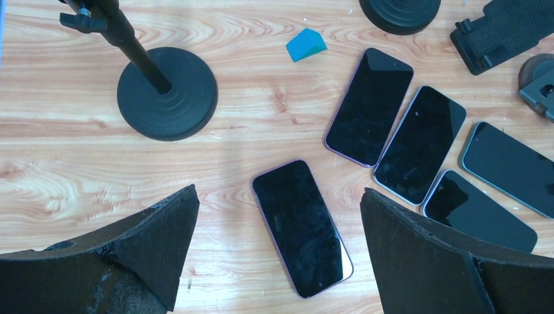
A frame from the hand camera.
the black stand near (x=506, y=29) depth (from camera): 32.9 centimeters
viewer distance to the teal block near (x=306, y=44): 34.5 centimeters
point (x=515, y=95) observed depth: 38.4 centimeters
lens-to-point (x=259, y=158) distance: 33.6 centimeters
lens-to-point (x=168, y=110) distance: 31.5 centimeters
farther item, point (x=452, y=269) vs point (x=507, y=141): Point (x=507, y=141)
depth at point (x=458, y=258): 6.8 centimeters
